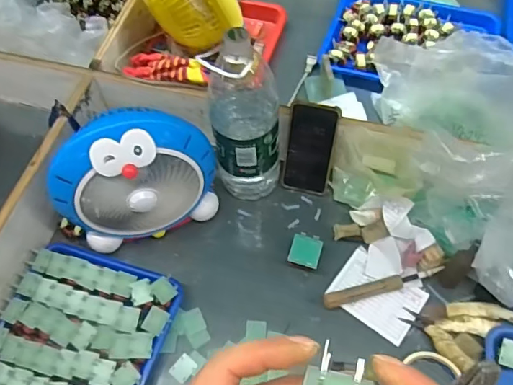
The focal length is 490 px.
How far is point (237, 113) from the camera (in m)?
0.70
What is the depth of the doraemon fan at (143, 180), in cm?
75.3
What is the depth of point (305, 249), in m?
0.76
